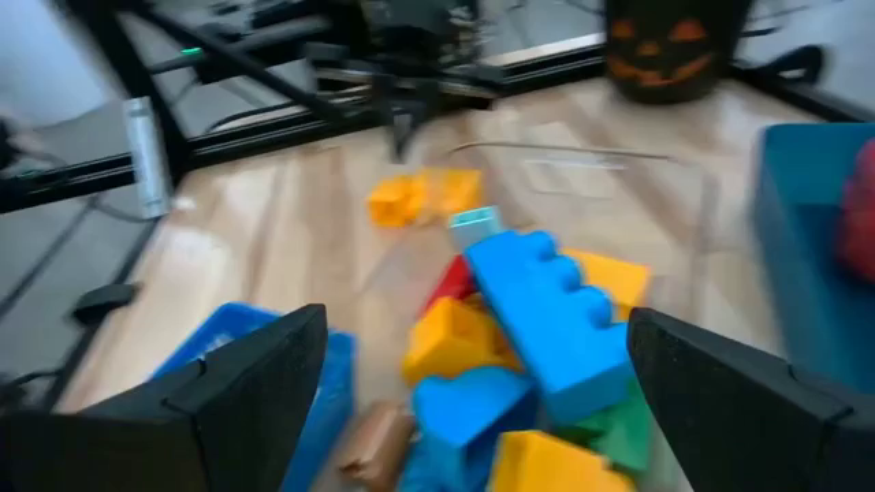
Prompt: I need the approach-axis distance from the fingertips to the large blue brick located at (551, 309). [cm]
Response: 12.0 cm

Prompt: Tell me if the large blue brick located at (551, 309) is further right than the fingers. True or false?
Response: True

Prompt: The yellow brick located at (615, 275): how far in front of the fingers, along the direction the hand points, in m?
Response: 0.174 m

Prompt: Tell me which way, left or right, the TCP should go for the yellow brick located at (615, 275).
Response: Right

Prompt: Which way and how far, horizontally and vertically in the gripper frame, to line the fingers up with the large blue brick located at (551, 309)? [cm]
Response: Right 5.2 cm; down 6.0 cm

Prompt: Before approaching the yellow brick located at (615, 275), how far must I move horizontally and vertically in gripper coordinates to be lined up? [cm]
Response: Right 10.8 cm; down 6.4 cm

